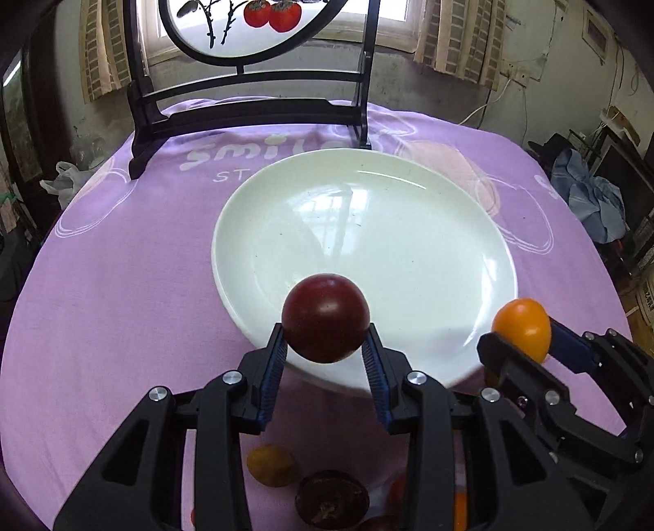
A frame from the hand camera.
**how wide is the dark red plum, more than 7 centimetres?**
No.

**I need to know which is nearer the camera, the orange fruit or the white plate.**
The orange fruit.

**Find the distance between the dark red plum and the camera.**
9.8 centimetres.

